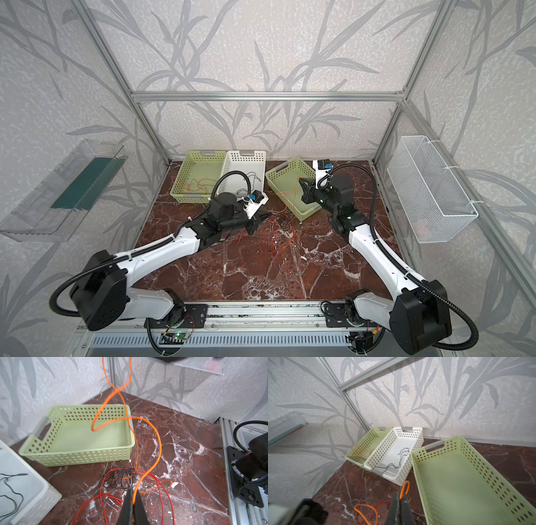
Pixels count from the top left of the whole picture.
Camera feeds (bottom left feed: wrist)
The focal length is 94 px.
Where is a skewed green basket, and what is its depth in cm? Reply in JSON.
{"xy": [81, 457], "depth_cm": 27.4}
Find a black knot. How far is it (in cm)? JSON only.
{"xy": [120, 477], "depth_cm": 29.5}
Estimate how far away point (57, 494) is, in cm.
23.3
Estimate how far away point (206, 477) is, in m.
0.32
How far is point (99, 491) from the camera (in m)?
0.27
